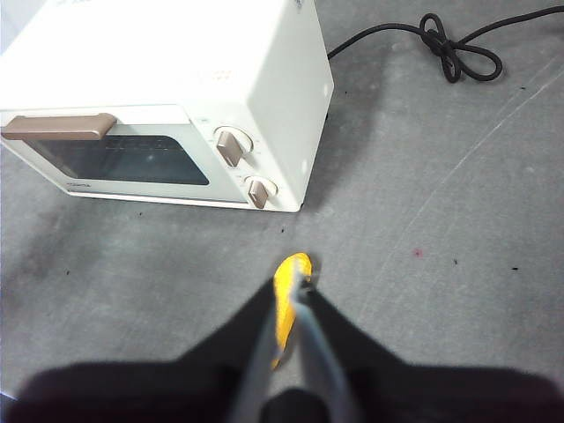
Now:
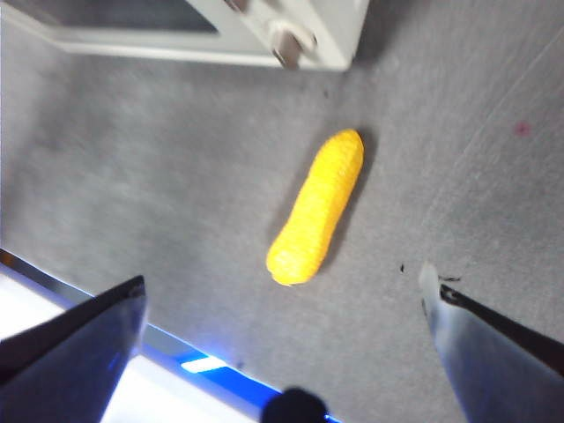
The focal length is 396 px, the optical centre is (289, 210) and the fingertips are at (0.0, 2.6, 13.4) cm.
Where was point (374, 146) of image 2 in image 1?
[319, 266]
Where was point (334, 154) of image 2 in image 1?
[288, 271]
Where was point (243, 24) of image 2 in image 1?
[229, 177]
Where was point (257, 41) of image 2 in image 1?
[237, 190]
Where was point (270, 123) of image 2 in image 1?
[239, 252]
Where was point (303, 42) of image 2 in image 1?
[269, 190]
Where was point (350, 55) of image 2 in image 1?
[300, 202]
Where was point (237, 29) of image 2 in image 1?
[223, 181]
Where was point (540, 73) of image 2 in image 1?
[424, 218]
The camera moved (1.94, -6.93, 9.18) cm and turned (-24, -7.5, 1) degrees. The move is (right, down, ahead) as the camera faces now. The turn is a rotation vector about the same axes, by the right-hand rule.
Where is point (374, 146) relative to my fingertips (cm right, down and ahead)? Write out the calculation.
Same point in image 1: (319, 266)
Lens distortion: small
Without the rotation = (319, 266) rotated by (24, 7.5, -1) degrees = (374, 95)
Disparity in y = 95 − 146 = -51 px
Pixels from centre = 95 − 210 = -115 px
Depth = (focal length × move down − pixels from centre × move ahead) ÷ disparity = (396 × (-6.93) − (-115) × 9.18) ÷ (-51) = (-2744.28 − (-1055.7)) ÷ (-51) = -1688.58 ÷ (-51) = 33.1 cm
Right of the camera = (x − centre x) × depth ÷ focal length = (374 − 289) × 33.1 ÷ 396 = 7.1 cm
Down from the camera = (y − centre y) × depth ÷ focal length = (146 − 210) × 33.1 ÷ 396 = -5.3 cm
Offset = (right, down, depth) − fingertips = (7.1, -5.3, 33.1) − (0.0, 2.6, 13.4) = (7.1, -7.9, 19.7) cm
Would the fingertips close on that exact spot? no
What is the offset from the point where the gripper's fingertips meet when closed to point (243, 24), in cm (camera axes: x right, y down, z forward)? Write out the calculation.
Same point in image 1: (229, 177)
Lens distortion: small
Without the rotation = (229, 177) rotated by (24, 7.5, -1) degrees = (275, -5)
Disparity in x = 275 − 243 = 32 px
Pixels from centre = 275 − 289 = -14 px
Depth = (focal length × move right − pixels from centre × move ahead) ÷ disparity = (396 × 1.94 − (-14) × 9.18) ÷ 32 = (768.24 − (-128.52)) ÷ 32 = 896.76 ÷ 32 = 28.0 cm
Right of the camera = (x − centre x) × depth ÷ focal length = (243 − 289) × 28.0 ÷ 396 = -3.3 cm
Down from the camera = (y − centre y) × depth ÷ focal length = (24 − 210) × 28.0 ÷ 396 = -13.2 cm
Offset = (right, down, depth) − fingertips = (-3.3, -13.2, 28.0) − (0.0, 2.6, 13.4) = (-3.3, -15.8, 14.6) cm
Would the fingertips close on that exact spot? no
